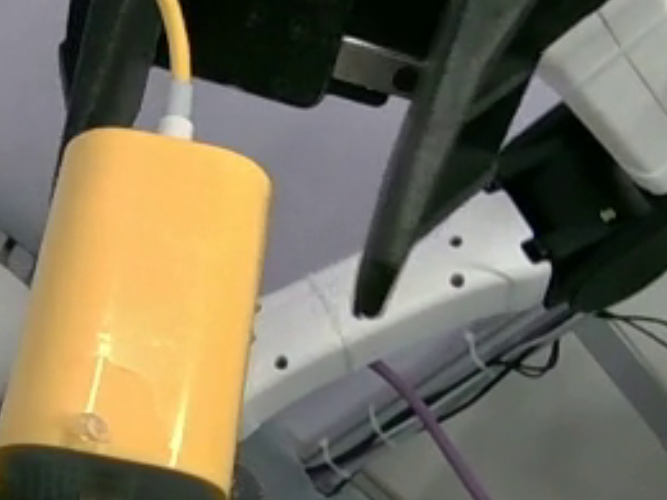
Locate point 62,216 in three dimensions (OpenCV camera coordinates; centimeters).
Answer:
(-3.2, -0.4, 11.6)

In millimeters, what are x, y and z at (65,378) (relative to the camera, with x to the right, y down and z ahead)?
(-29, 14, 104)

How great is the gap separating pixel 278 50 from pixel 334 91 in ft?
0.075

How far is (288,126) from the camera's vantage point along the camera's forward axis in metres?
0.790

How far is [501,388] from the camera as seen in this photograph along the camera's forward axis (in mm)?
993

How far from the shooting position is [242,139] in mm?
794

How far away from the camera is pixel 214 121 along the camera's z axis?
0.785 metres

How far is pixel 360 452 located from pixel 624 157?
47.3 centimetres

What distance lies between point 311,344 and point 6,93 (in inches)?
15.00

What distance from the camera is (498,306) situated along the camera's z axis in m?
0.551

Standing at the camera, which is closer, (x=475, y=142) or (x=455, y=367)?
(x=475, y=142)

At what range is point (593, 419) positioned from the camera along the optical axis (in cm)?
99.4

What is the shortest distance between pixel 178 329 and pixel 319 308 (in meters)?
0.430

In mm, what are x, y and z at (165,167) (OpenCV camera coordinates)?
(-20, -10, 119)

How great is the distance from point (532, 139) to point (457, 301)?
0.095 meters

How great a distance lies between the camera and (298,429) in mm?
921

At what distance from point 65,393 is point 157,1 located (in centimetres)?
9.4

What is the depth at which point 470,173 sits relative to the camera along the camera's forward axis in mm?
226

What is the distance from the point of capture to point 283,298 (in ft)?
1.781
